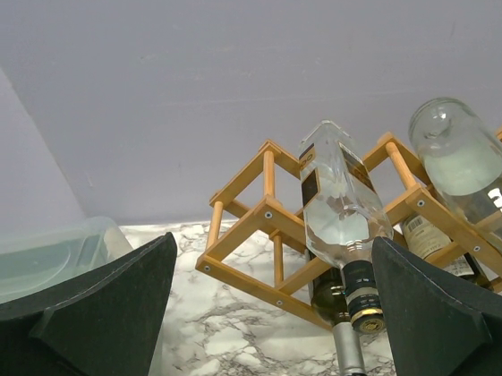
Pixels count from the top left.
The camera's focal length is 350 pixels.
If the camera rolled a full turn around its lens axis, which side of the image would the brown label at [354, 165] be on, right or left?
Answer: right
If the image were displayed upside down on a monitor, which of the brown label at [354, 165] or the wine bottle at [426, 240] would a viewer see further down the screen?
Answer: the brown label
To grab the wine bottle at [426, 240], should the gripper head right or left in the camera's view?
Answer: right
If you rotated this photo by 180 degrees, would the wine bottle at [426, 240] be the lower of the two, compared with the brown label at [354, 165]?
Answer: no
